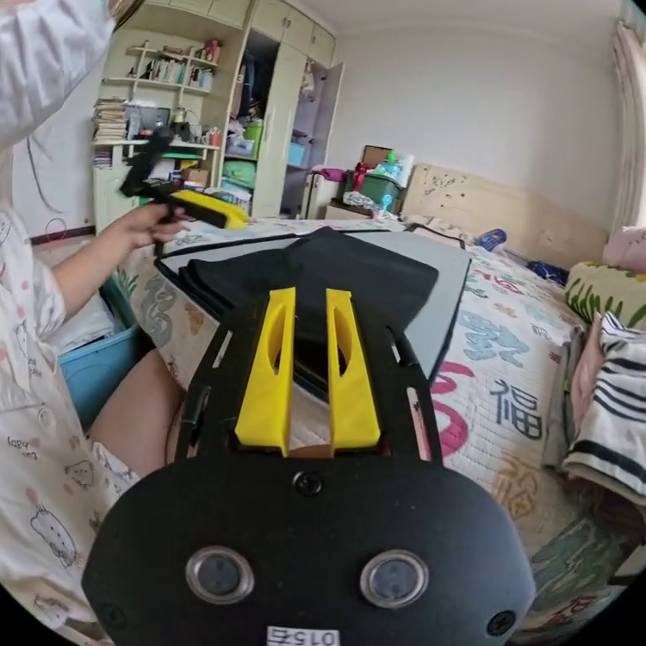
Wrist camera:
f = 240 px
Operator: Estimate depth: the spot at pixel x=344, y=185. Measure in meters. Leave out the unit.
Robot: 4.95
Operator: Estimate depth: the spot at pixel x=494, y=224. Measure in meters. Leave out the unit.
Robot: 3.75
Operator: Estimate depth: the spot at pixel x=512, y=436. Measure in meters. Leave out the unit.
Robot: 0.44
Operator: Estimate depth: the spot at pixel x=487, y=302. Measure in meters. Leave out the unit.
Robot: 1.15
